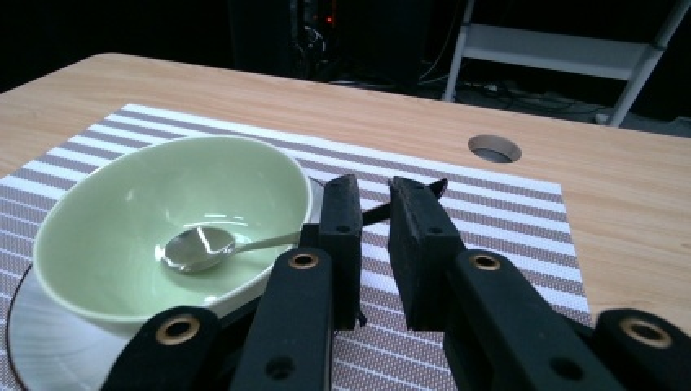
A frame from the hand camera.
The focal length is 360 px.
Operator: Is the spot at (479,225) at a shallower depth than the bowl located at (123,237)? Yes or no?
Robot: no
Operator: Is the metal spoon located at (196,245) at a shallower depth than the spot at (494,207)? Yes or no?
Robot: yes
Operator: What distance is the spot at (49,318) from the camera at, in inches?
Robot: about 6.9 in
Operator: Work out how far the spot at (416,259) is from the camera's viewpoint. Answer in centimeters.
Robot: about 7.8 cm
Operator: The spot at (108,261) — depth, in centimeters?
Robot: about 18.3 cm
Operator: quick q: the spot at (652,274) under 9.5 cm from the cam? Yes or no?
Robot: no
